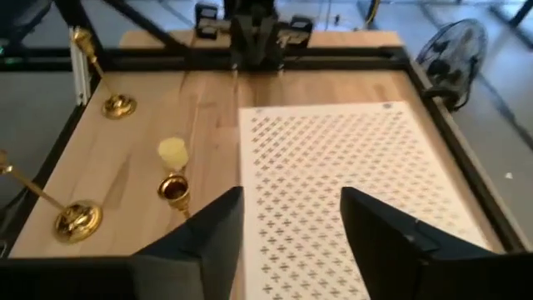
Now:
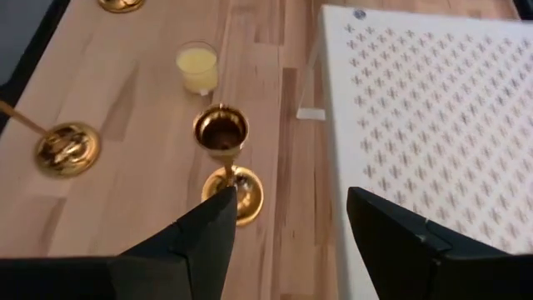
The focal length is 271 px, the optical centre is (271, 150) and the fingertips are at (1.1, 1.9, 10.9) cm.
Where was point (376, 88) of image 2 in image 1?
[268, 153]
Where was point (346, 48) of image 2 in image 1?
[250, 132]
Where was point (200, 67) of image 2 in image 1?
[173, 151]
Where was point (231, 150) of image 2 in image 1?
[180, 197]
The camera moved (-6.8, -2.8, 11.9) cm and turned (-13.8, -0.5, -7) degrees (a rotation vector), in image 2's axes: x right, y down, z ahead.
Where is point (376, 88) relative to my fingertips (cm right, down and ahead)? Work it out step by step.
In image 1: (268, 153)
Lens distortion: small
Corrected for the turn = (268, 153) rotated by (13.8, 0.5, 7) degrees = (274, 87)
Disparity in x = 274 - 376 = -102 px
Pixels from centre = 274 - 271 = 3 px
Depth = (focal length * move right - pixels from centre * move ahead) / disparity = (271 * (-6.8) - 3 * 11.9) / (-102) = (-1842.8 - 35.7) / (-102) = -1878.5 / (-102) = 18.4 cm
Right of the camera = (x - centre x) * depth / focal length = (376 - 271) * 18.4 / 271 = 7.1 cm
Down from the camera = (y - centre y) * depth / focal length = (88 - 150) * 18.4 / 271 = -4.2 cm
From the fingertips = (right, down, depth) - fingertips = (7.1, -4.2, 18.4) - (1.1, 1.9, 10.9) = (6.0, -6.1, 7.5) cm
Between the fingers? no
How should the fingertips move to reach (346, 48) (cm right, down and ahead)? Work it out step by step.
In image 1: (250, 132)
Lens distortion: small
Corrected for the turn = (250, 132) rotated by (13.8, 0.5, 7) degrees = (258, 62)
Disparity in x = 258 - 346 = -88 px
Pixels from centre = 258 - 271 = -13 px
Depth = (focal length * move right - pixels from centre * move ahead) / disparity = (271 * (-6.8) - (-13) * 11.9) / (-88) = (-1842.8 - (-154.7)) / (-88) = -1688.1 / (-88) = 19.2 cm
Right of the camera = (x - centre x) * depth / focal length = (346 - 271) * 19.2 / 271 = 5.3 cm
Down from the camera = (y - centre y) * depth / focal length = (48 - 150) * 19.2 / 271 = -7.2 cm
From the fingertips = (right, down, depth) - fingertips = (5.3, -7.2, 19.2) - (1.1, 1.9, 10.9) = (4.2, -9.1, 8.3) cm
Between the fingers? no
